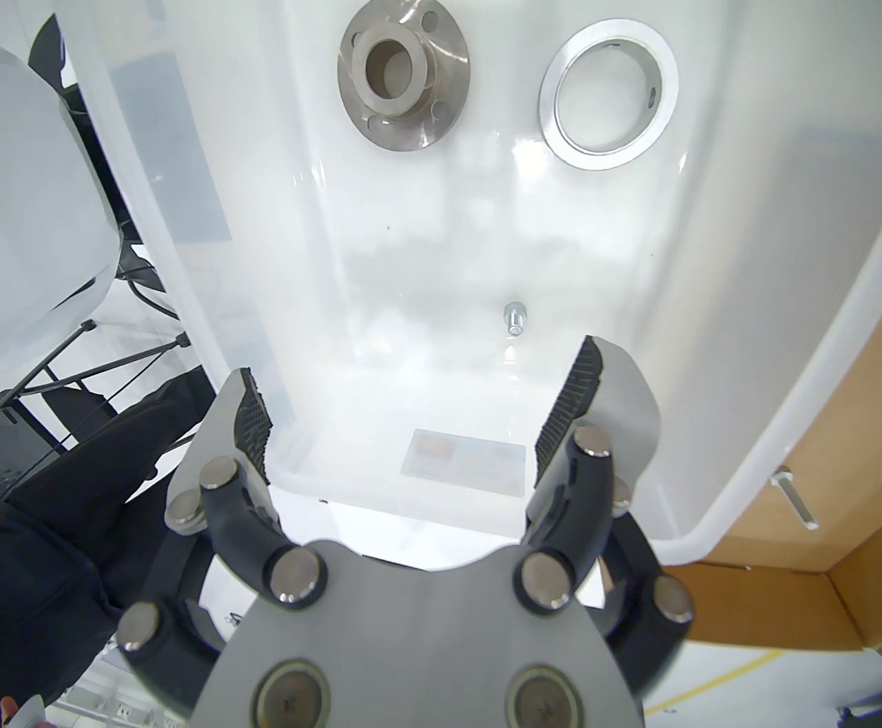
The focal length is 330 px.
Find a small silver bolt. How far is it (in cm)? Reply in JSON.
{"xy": [513, 319], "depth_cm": 18.3}
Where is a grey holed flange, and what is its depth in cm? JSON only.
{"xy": [403, 76], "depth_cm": 12.6}
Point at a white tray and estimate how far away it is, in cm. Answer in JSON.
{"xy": [751, 220], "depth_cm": 13.4}
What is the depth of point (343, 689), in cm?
4.5
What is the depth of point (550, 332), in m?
0.191
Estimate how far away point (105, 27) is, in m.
0.083
